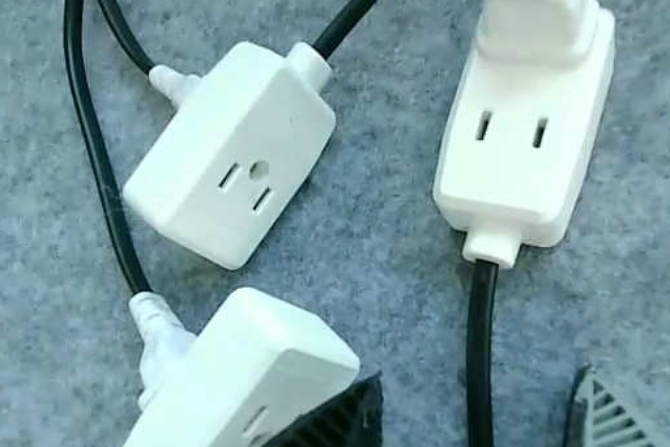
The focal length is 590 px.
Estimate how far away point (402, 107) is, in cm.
17.9
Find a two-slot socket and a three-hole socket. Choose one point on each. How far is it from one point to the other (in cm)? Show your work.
Two-slot socket: at (526, 131), depth ≈ 13.6 cm
Three-hole socket: at (234, 157), depth ≈ 15.3 cm
Offset in the image plane ≈ 7.3 cm
Depth offset = 15.3 − 13.6 = 1.7 cm
Total distance = √(offset in the image plane² + depth offset²) = √(7.3² + 1.7²) = 7.5 cm
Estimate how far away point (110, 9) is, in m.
0.222
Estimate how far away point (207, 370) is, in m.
0.128
